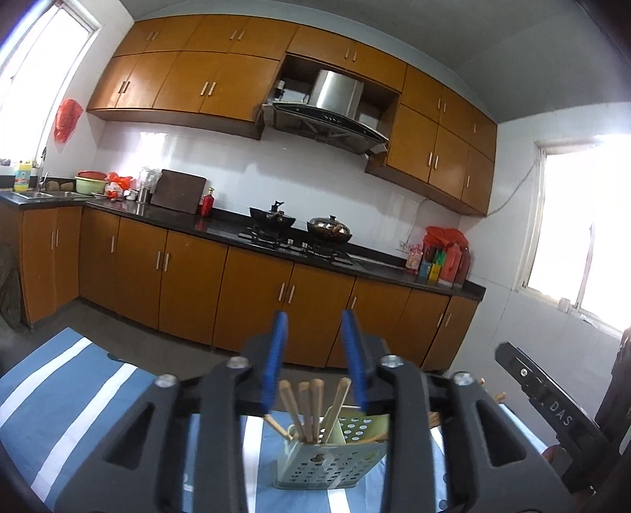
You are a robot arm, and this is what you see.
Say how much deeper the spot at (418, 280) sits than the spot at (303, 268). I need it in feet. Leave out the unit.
1.0
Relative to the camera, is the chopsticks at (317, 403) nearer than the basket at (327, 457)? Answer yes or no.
yes
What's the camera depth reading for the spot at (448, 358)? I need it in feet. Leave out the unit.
5.7
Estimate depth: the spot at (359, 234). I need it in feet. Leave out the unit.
6.5
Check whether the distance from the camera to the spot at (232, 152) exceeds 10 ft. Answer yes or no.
no
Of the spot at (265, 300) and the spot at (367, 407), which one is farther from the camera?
spot at (265, 300)
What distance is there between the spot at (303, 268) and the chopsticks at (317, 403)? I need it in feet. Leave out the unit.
4.0
